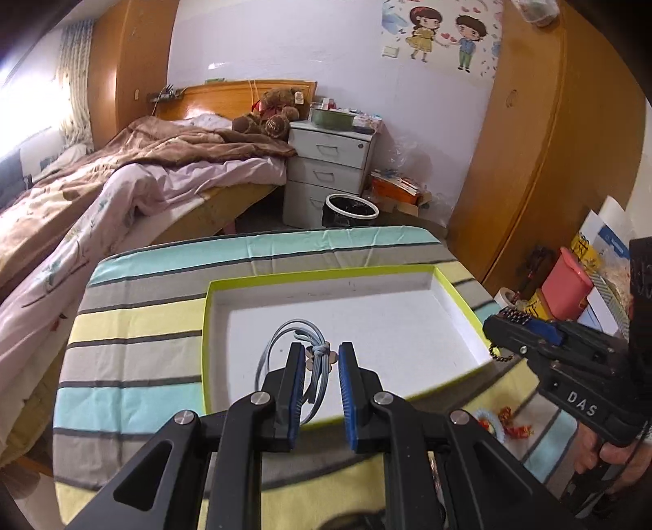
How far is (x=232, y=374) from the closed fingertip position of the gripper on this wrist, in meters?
0.11

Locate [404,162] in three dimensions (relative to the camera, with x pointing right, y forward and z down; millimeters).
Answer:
(498, 1360, -763)

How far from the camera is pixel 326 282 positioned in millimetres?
279

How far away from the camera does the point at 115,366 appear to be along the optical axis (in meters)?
0.17

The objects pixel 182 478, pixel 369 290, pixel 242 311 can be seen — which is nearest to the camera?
pixel 182 478

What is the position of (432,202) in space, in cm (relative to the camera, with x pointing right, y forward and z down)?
(72.3, 148.2, -54.6)

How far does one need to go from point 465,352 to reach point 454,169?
58.91 inches

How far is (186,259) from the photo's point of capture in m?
0.30

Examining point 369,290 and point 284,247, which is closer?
point 369,290

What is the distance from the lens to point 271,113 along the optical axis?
1107mm

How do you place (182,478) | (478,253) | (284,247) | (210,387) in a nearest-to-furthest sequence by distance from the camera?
(182,478), (210,387), (284,247), (478,253)

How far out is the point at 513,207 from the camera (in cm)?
69.3

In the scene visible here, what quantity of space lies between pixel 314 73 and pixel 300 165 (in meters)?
0.77

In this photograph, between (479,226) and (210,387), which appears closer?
(210,387)

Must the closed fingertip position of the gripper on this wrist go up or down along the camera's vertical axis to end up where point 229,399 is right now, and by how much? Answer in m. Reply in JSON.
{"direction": "down", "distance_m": 0.059}

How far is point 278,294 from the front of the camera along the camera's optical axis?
10.54 inches

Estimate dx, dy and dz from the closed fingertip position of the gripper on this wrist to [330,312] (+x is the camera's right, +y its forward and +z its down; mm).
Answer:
(8, 139, -6)

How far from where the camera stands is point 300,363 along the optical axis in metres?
0.10

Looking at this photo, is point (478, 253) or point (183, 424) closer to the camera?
point (183, 424)

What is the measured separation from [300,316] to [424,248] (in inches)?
10.35

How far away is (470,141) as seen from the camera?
1163mm

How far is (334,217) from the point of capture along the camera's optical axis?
103.2cm

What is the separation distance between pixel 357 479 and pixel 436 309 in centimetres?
22.5

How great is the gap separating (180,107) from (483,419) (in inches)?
93.40

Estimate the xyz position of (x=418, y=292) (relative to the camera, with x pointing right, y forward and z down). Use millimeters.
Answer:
(126, 316, 10)

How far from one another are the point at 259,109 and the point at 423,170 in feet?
3.53

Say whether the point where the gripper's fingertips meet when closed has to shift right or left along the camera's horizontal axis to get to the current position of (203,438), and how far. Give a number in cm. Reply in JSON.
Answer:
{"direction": "left", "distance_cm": 3.5}
